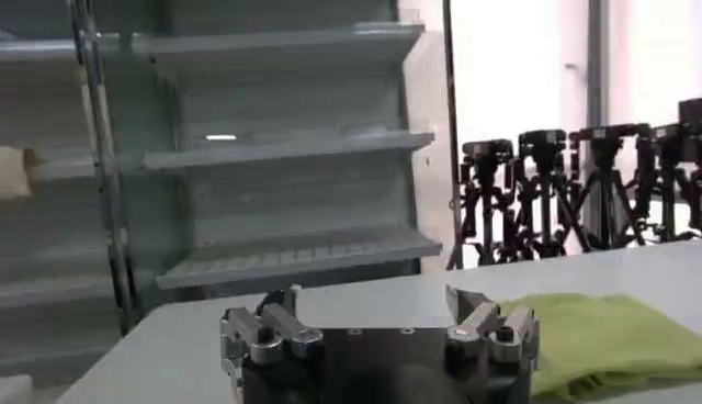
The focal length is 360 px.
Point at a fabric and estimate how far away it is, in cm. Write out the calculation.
Location: (13, 171)
Endpoints: (15, 149), (15, 197)
Span in pixels = 197 - 149 = 48 px
True span ≈ 13.4 cm
Distance = focal length · true span / span in pixels = 360 · 13.4 / 48 = 100.5 cm
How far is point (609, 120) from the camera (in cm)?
184.0
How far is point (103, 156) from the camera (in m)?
0.941
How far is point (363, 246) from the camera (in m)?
1.256
